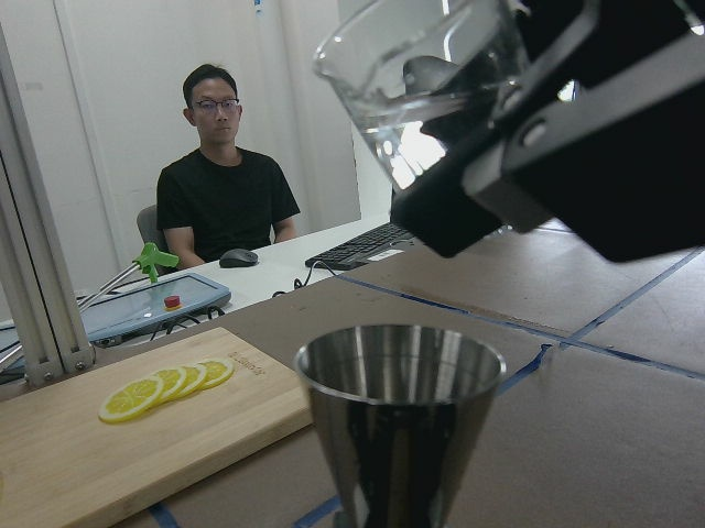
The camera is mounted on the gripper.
From where the camera sits, does pixel (578, 223) lie nearer than pixel (120, 34)? Answer yes or no.
=> Yes
Guess how far pixel (74, 143) is from the lens. Give it in inches. Leave out the unit.
=> 88.4
Is pixel (486, 157) nearer to the camera than pixel (176, 62), or the other way round?
=> pixel (486, 157)
What's the distance to pixel (448, 239) from the camera position? Give it in inches. Leave out the unit.
=> 5.0
Tell me the distance from the viewpoint to pixel (407, 95). Give it in inches. Leave out the unit.
=> 4.5
how far between pixel (407, 95) and pixel (74, 143)
Give it in inches. Leave out the unit.
=> 99.0
How much distance lies between pixel (448, 239) and pixel (120, 34), point to point? Give it in inches. Leave out the unit.
=> 103.7
What distance separates pixel (176, 62) from pixel (578, 223)? Give it in inches. Leave out the unit.
=> 107.8
